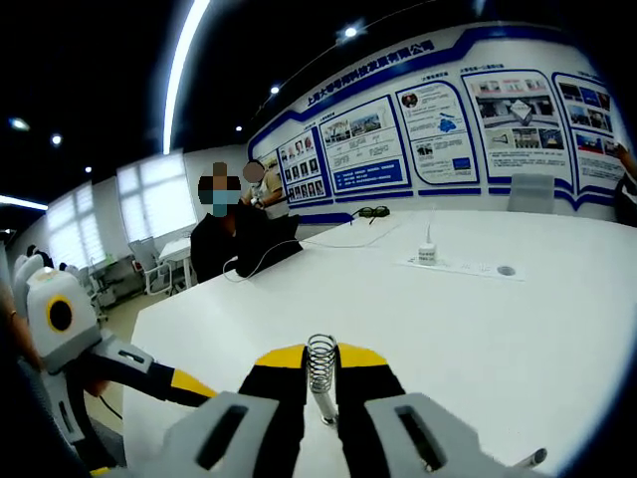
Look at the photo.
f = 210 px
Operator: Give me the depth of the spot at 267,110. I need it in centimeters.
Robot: I'd say 322.8 centimeters.
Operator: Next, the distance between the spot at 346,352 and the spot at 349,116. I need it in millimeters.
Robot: Just about 2720 millimeters.
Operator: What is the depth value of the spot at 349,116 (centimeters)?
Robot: Around 222.3 centimeters.
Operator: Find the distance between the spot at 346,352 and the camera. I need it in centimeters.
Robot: Roughly 9.9 centimeters from the viewpoint.
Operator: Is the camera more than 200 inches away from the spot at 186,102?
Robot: no
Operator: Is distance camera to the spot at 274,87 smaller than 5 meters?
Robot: yes
